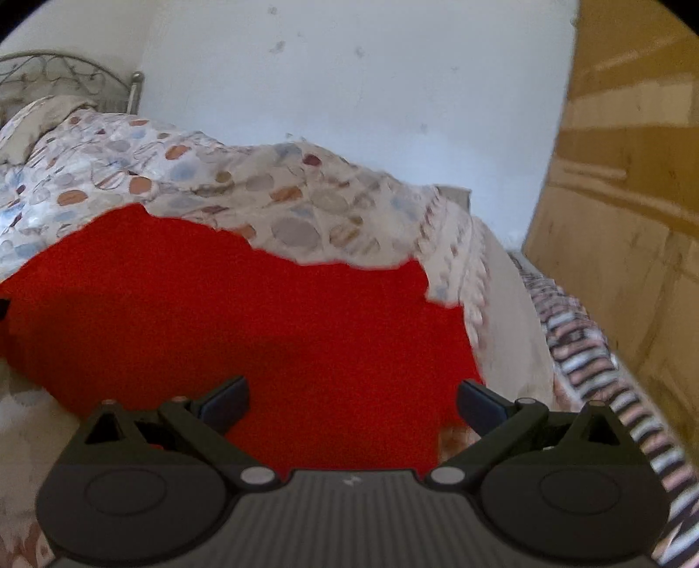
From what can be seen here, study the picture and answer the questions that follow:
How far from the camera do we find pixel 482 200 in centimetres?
135.0

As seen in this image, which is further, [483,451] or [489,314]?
[489,314]

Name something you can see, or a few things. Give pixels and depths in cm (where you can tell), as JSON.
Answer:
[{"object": "wooden wardrobe", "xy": [629, 175]}, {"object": "striped cloth", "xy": [581, 350], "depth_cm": 41.1}, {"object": "garment", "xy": [245, 315]}, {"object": "pillow", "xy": [31, 127]}, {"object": "white wall", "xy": [350, 109], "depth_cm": 128.3}, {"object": "metal headboard", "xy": [66, 74]}]

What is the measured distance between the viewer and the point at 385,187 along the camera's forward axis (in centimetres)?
67.6

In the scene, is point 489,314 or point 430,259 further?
point 430,259

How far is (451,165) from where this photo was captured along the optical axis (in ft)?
4.307

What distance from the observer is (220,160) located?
0.587m

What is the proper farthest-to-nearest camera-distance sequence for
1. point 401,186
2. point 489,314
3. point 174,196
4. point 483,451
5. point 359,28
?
1. point 359,28
2. point 401,186
3. point 174,196
4. point 489,314
5. point 483,451

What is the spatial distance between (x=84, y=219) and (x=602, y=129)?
143.3 centimetres

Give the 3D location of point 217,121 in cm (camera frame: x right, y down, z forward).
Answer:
(-70.9, -94.2, 137.9)

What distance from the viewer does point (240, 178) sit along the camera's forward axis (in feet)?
1.885

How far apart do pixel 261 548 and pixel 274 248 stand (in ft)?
1.295

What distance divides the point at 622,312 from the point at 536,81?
1.145 metres

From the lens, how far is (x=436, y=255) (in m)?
0.488

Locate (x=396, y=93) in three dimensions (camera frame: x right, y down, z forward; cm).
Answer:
(18.7, -93.3, 121.8)

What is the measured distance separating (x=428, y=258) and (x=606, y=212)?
0.735m

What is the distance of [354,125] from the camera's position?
1.310 m

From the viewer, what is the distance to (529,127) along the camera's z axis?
1.159 m
